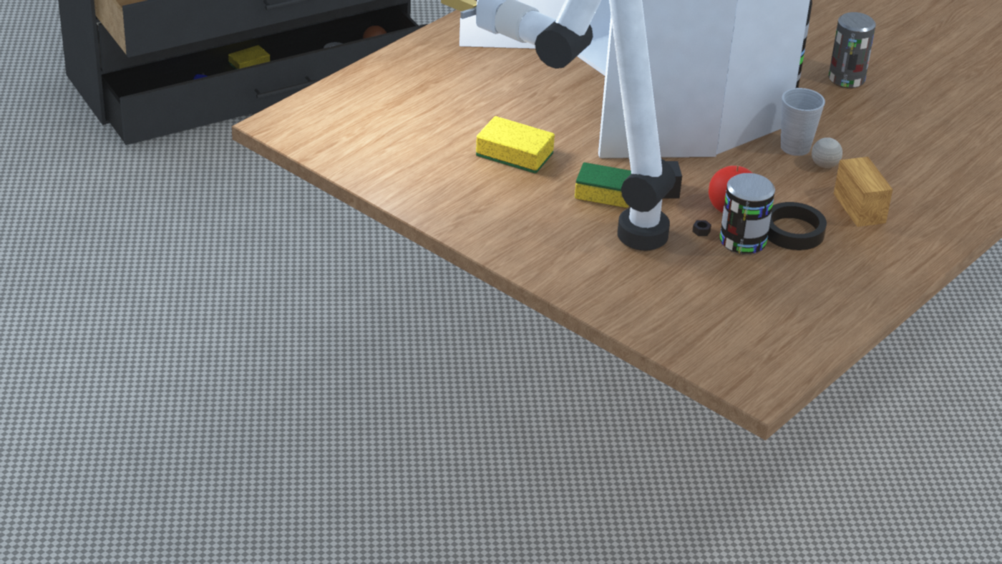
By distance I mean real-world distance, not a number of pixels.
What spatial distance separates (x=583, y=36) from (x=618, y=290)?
39.4 cm

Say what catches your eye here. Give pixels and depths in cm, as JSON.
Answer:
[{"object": "sponge", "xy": [601, 184], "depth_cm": 305.7}]

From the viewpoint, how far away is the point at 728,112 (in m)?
3.169

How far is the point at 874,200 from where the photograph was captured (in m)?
3.034

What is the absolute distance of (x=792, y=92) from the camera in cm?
320.4

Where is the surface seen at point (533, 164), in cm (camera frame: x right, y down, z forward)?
(5.3, -19.3, 312.6)

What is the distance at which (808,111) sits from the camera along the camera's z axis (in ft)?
10.337

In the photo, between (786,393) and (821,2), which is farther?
(821,2)

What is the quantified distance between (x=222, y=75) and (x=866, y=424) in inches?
73.33

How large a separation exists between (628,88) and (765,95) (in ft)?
1.459

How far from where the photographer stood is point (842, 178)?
309.1 centimetres

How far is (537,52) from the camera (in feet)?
9.139

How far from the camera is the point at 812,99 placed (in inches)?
126.21

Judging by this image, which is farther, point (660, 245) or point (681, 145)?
point (681, 145)

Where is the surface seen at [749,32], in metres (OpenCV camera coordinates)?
(0.404, -0.405, 3.091)

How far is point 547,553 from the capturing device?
3.753 meters

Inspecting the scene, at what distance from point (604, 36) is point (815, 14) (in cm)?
42.6

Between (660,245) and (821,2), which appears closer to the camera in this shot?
(660,245)
